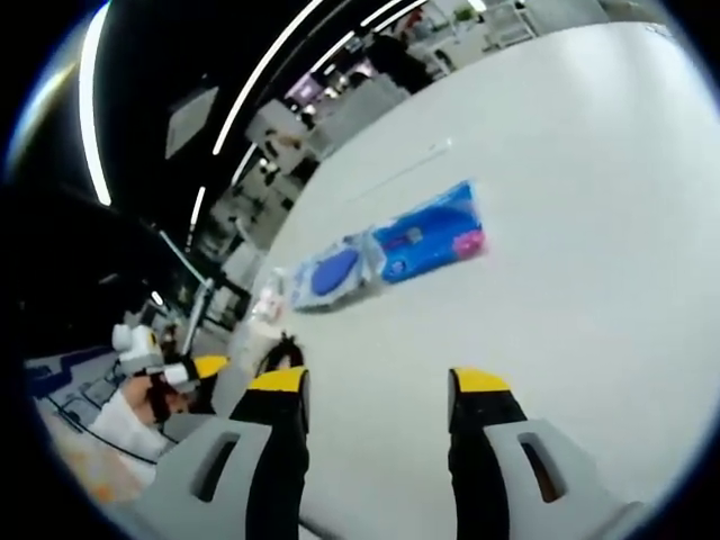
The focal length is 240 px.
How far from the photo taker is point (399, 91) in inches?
34.31

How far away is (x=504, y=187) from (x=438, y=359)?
19.6cm

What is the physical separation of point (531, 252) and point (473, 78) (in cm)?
63.2

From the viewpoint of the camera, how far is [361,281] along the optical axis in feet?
0.928

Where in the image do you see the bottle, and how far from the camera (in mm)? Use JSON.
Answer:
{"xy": [264, 309], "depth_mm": 436}

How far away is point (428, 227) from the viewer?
10.37 inches

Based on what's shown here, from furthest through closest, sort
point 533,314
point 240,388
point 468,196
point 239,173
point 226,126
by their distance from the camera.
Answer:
point 239,173 → point 226,126 → point 240,388 → point 468,196 → point 533,314

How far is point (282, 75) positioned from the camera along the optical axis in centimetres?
313.8

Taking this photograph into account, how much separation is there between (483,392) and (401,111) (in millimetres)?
886

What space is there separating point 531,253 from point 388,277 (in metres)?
0.158

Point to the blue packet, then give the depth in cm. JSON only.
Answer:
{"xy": [433, 234], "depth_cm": 25.9}

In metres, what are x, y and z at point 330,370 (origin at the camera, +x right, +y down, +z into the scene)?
(-0.053, 0.131, 0.265)

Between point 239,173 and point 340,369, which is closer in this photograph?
point 340,369

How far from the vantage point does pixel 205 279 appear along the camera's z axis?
647 mm

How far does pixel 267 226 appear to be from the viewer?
183.74 inches

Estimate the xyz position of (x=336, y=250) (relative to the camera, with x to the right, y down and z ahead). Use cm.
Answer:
(-6.3, -2.2, 40.7)

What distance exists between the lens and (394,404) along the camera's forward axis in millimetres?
184

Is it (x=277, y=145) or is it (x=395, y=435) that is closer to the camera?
(x=395, y=435)

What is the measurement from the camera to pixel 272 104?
10.963 feet

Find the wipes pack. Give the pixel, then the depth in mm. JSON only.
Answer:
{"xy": [329, 273], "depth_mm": 374}
